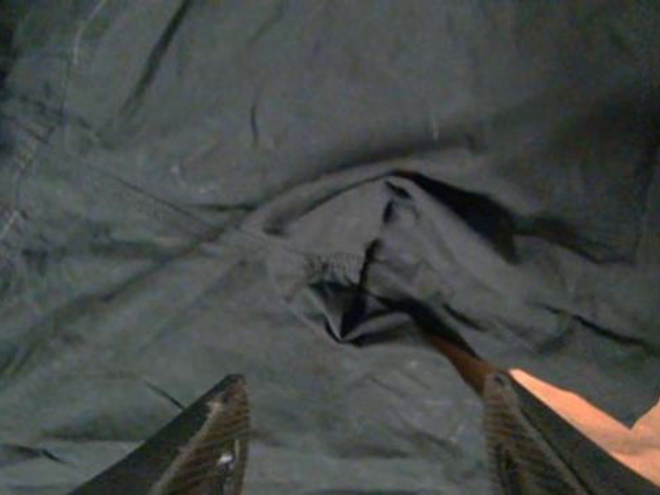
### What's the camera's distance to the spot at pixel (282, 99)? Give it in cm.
28.8

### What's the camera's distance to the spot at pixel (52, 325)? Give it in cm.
33.0

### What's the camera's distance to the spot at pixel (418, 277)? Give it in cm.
26.2

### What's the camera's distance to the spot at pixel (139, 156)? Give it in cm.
31.5

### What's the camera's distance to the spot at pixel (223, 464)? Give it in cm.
8.5

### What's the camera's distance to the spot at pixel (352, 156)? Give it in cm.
27.5

